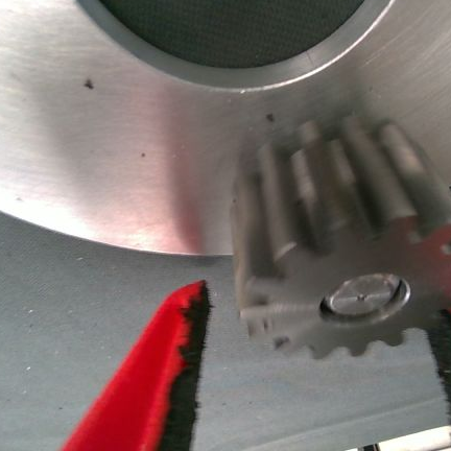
Q1. Teleop here, how wide is the gear at (x=357, y=244) so I can set the jaws?
A1. about 4.1 cm

